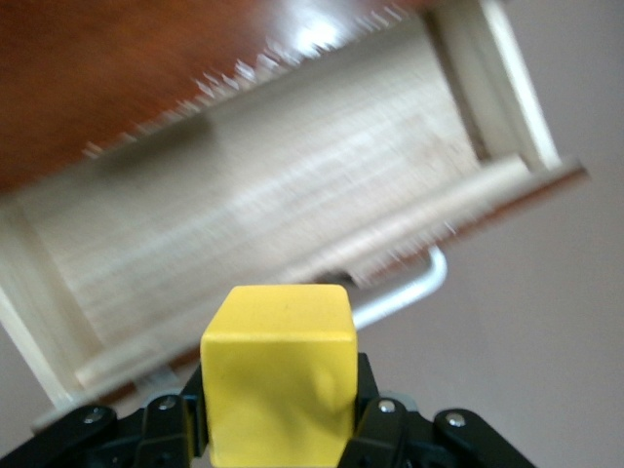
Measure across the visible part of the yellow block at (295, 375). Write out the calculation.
Real size ≈ 4.9 cm
Endpoints: (203, 376), (356, 375)
Size in the image = sqrt((356 - 203)^2 + (376 - 375)^2) = 153 px
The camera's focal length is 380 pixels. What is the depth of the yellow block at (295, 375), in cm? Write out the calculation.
Depth = focal length * real size / size in the image = 380 * 4.9 / 153 = 12.2 cm
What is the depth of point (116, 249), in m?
0.255
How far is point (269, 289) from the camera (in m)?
0.162
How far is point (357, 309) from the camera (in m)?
0.237
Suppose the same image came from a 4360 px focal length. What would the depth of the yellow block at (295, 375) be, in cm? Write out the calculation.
Depth = focal length * real size / size in the image = 4360 * 4.9 / 153 = 139.6 cm
